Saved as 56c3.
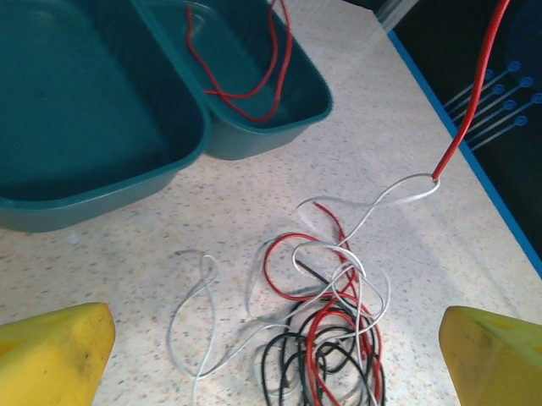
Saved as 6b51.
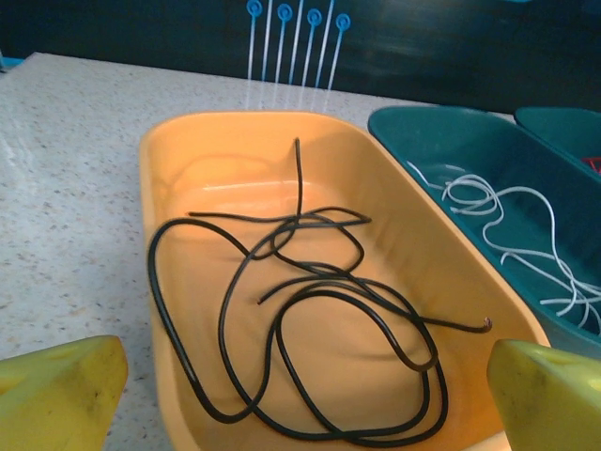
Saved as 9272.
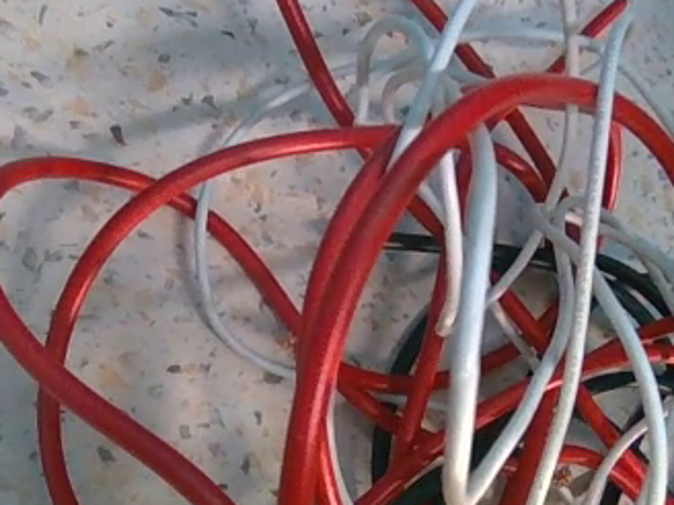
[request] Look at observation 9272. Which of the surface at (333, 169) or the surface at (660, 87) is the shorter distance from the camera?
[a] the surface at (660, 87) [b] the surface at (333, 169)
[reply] b
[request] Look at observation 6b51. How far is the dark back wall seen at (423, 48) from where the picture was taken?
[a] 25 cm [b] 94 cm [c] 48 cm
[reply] c
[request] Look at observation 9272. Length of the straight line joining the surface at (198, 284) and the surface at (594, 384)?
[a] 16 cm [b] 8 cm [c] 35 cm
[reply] b
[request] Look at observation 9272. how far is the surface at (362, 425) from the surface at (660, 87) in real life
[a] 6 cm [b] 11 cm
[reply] b
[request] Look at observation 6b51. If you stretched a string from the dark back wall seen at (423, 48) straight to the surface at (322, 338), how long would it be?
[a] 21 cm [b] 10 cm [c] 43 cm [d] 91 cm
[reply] c
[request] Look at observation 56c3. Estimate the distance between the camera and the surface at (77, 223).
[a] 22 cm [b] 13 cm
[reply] a
